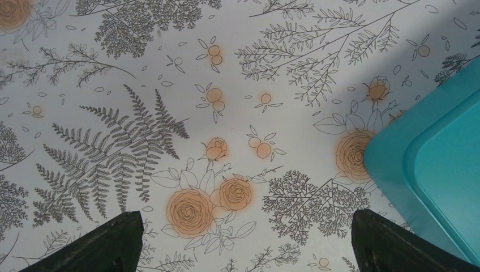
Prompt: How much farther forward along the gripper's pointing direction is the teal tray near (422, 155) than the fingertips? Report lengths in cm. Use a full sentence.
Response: Projected onto the approach axis, the distance from the fingertips to the teal tray near (422, 155) comes to 5.1cm.

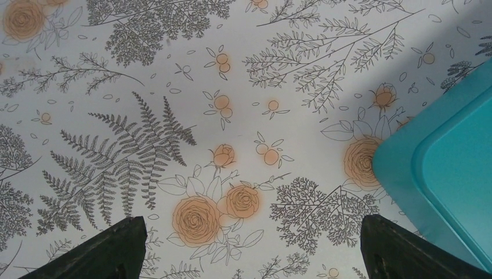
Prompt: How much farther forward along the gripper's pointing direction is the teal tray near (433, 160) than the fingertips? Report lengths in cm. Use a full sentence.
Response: Projected onto the approach axis, the distance from the fingertips to the teal tray near (433, 160) comes to 5.4cm.

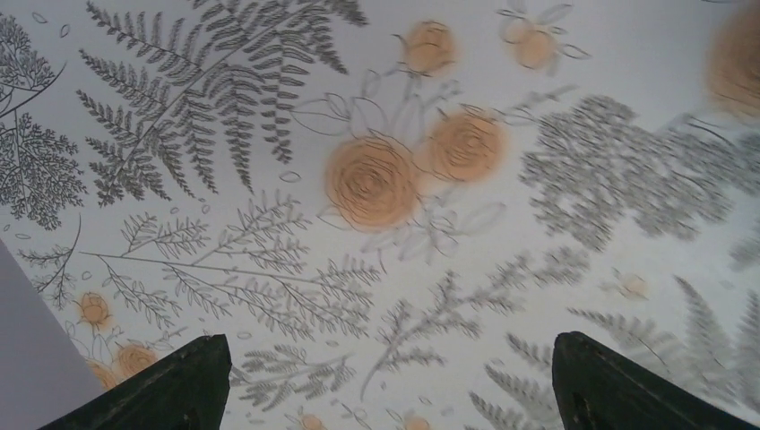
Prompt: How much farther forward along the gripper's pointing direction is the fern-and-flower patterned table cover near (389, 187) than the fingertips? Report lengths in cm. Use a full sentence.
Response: Projected onto the approach axis, the distance from the fingertips to the fern-and-flower patterned table cover near (389, 187) comes to 8.1cm.

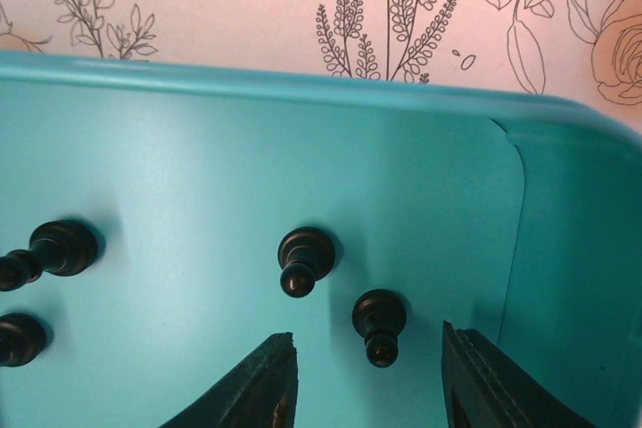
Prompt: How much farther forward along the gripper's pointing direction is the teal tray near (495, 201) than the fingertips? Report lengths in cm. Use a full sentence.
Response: Projected onto the approach axis, the distance from the fingertips to the teal tray near (495, 201) comes to 2.8cm.

